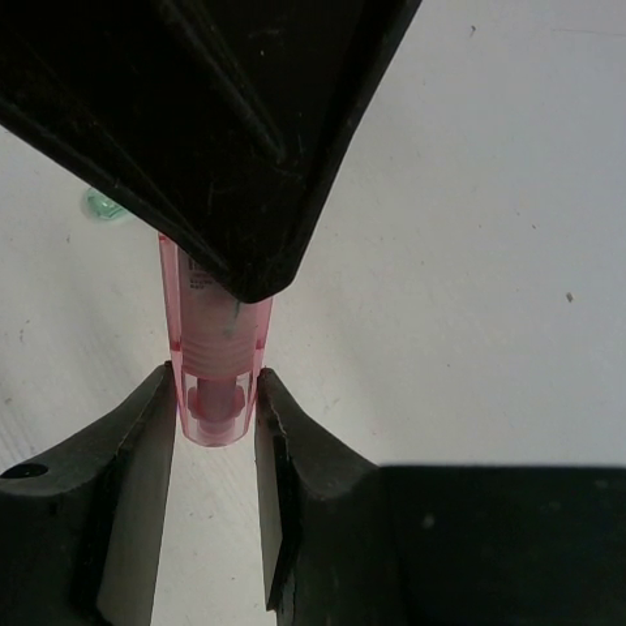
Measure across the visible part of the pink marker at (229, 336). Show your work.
Real span ≈ 2.6 cm
Endpoints: (170, 342), (266, 333)
Span in the image = √((266 - 170)² + (342 - 333)²) = 96 px
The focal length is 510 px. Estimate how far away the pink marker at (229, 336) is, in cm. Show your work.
Depth = focal length × real span / span in the image = 510 × 2.6 / 96 = 13.8 cm
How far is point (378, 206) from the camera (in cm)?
32.8
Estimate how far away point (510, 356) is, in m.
0.337
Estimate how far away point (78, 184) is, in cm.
28.2
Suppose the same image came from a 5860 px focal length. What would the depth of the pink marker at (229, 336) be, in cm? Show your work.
Depth = focal length × real span / span in the image = 5860 × 2.6 / 96 = 158.7 cm
